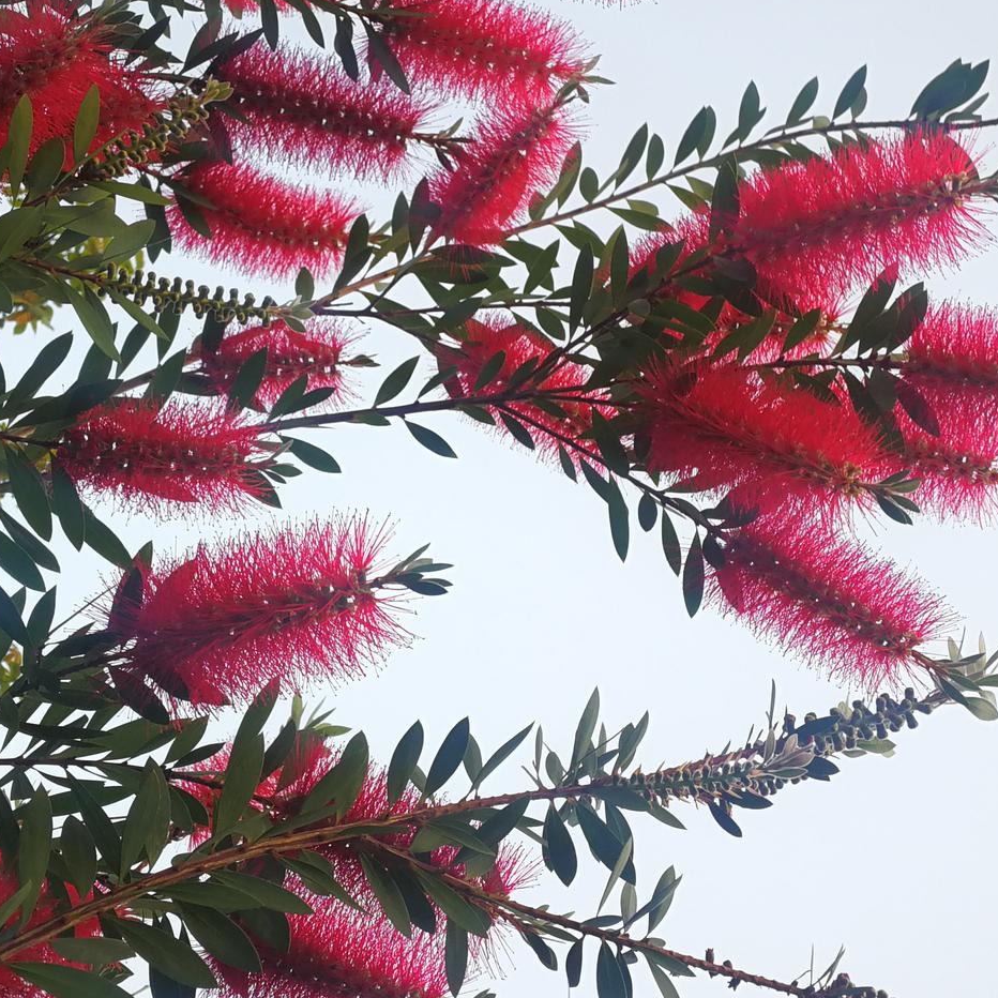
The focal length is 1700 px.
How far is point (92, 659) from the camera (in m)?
0.63
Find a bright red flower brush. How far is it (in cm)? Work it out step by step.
Pixel: (263, 613)
Endpoints: (127, 648), (388, 581)
Apparent size = √((388 - 127)² + (648 - 581)²) = 269 px
True size ≈ 9.5 cm
Distance = focal length × true size / apparent size = 1700 × 9.5 / 269 = 60.0 cm
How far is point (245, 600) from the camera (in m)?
0.59
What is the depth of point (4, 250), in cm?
53.2
